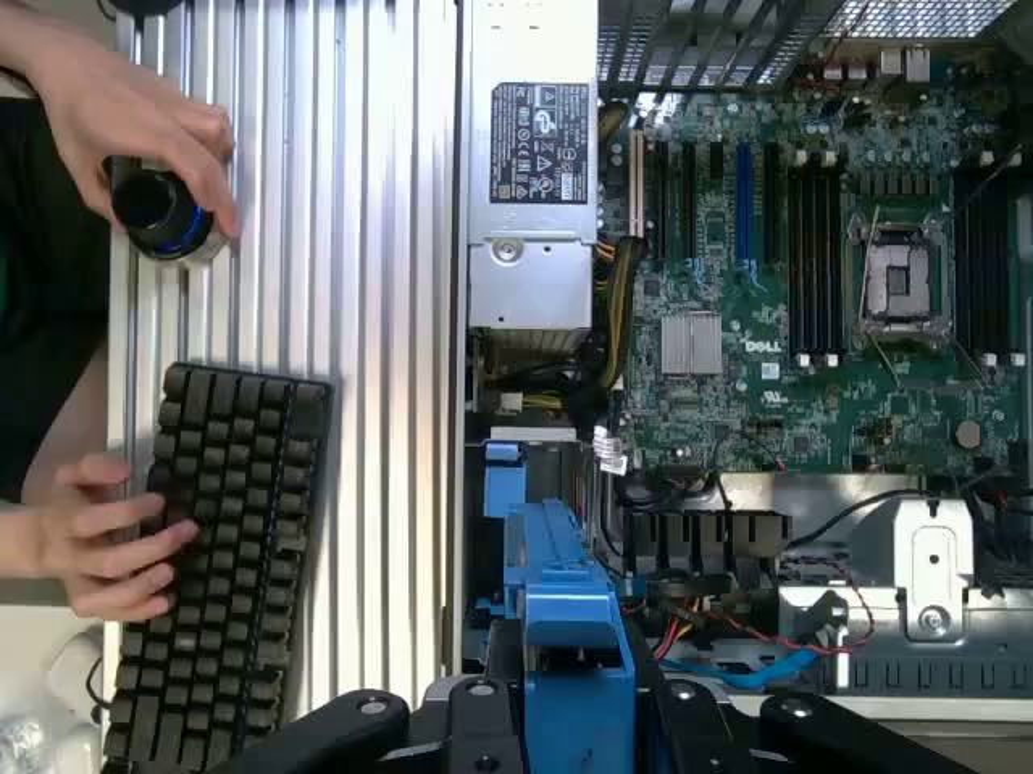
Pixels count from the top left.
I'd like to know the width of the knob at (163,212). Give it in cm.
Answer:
5.2
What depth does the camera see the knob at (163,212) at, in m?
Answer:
0.434
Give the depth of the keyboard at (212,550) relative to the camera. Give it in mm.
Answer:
452
